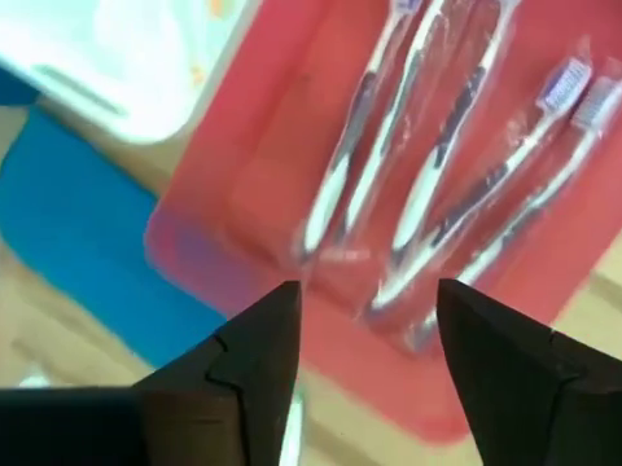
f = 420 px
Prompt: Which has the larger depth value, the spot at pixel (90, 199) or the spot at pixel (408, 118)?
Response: the spot at pixel (90, 199)

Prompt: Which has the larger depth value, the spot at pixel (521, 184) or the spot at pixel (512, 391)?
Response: the spot at pixel (521, 184)

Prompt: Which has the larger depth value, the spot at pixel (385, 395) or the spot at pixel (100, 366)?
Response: the spot at pixel (100, 366)

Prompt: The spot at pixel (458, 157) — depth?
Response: 0.235m

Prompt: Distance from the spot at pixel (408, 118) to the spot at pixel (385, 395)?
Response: 0.170m

